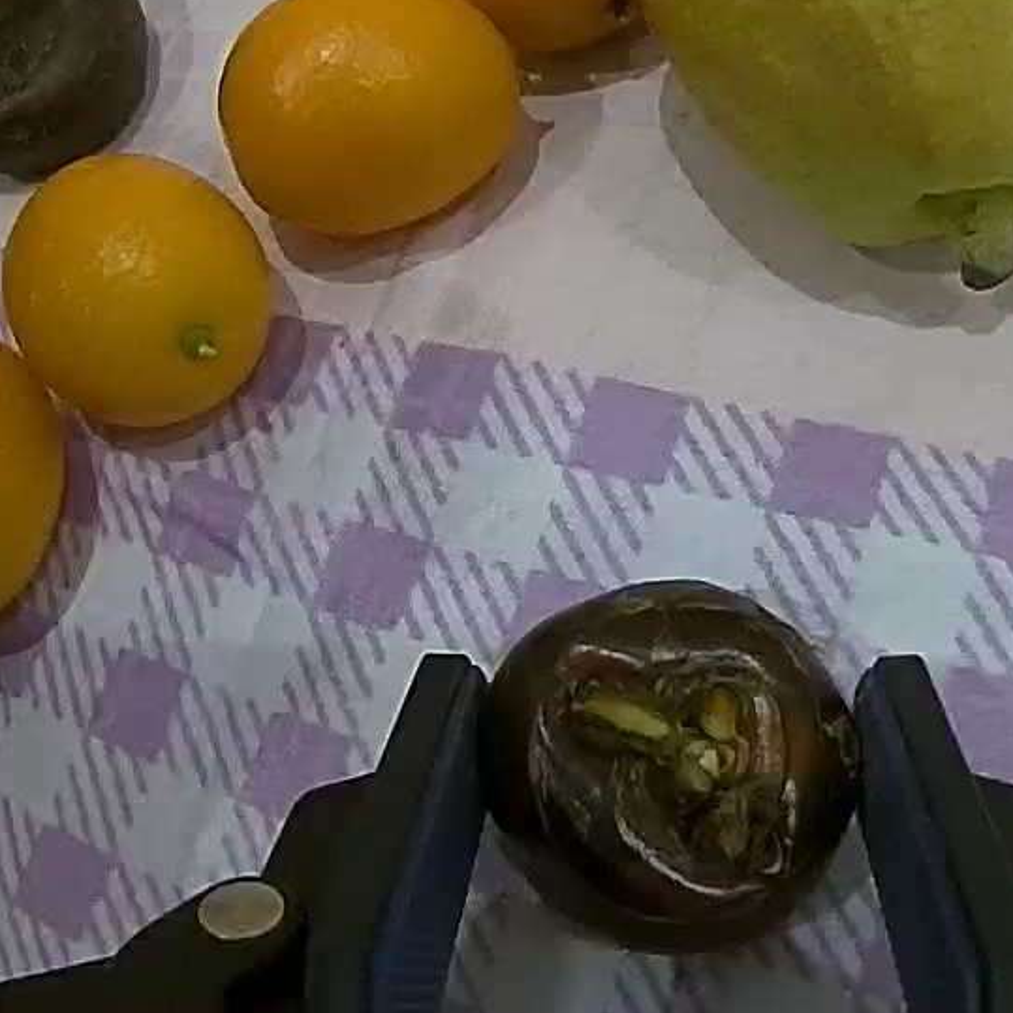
Query: After the wrist spins the camera 180 degrees about its viewing axis, where does the dark brown wrinkled fruit at (670, 733) appear, left or right?
Result: Left
Query: To blur out the dark brown wrinkled fruit at (670, 733) for privacy, which half of the image should I blur, right or left?
Result: Right
